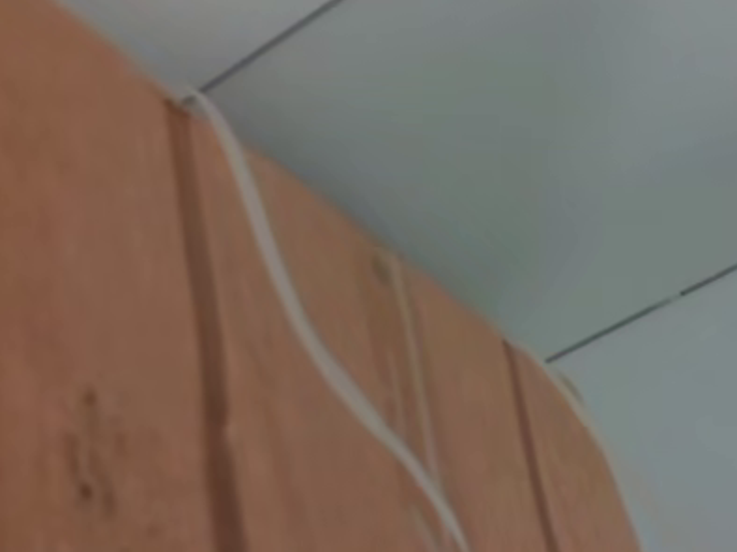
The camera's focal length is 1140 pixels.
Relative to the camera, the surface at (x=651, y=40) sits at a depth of 70.8 centimeters.
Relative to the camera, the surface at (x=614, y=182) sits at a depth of 77.5 centimeters.
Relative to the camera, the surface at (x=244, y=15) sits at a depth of 68.9 centimeters.
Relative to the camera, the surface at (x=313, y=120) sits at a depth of 74.0 centimeters.
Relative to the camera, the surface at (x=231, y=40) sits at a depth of 70.0 centimeters.
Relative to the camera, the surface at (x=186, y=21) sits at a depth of 69.0 centimeters.
